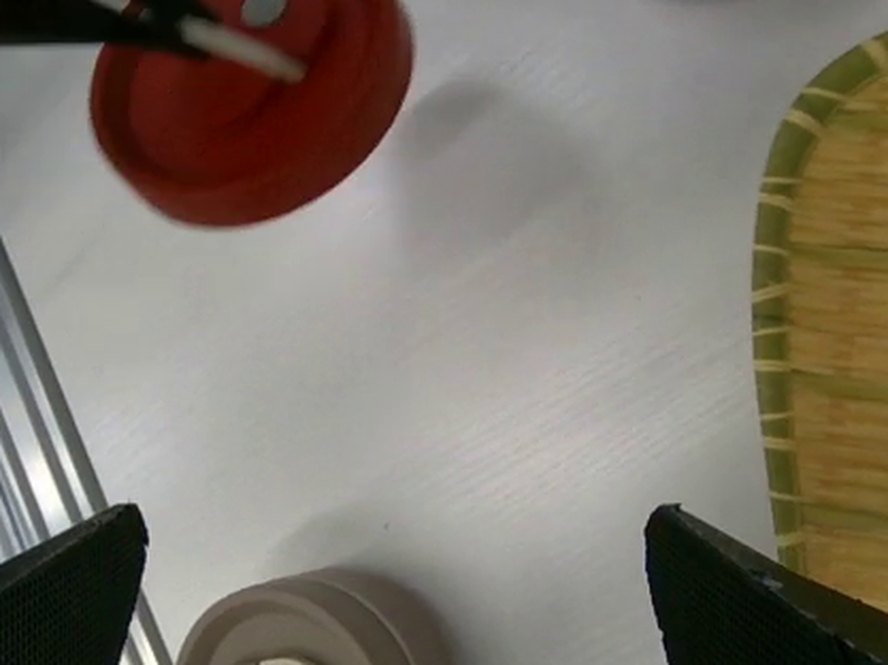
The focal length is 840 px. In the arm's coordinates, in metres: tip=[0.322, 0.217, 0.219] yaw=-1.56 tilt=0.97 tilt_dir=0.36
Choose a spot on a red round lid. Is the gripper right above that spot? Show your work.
Red round lid: pixel (224, 146)
Where the gripper would land: (626, 466)
Gap right in the picture ≈ -0.105 m
Gap up in the picture ≈ 0.107 m
Picture right, in the arm's axes = (cos(yaw), sin(yaw)) = (cos(-1.56), sin(-1.56)) = (0.011, -1.000)
Picture up, in the arm's axes = (-sin(yaw), cos(yaw)) = (1.000, 0.011)
Move = gap right × picture right + gap up × picture up = -0.105 × (0.011, -1.000) + 0.107 × (1.000, 0.011) = (0.106, 0.106) m
New position = tip + move = (0.322, 0.217) + (0.106, 0.106) = (0.428, 0.323) m
Distance to move = √(0.106² + 0.106²) = 0.150 m
Lined up (within 0.02 m)? 0.150 ≥ 0.02, so no
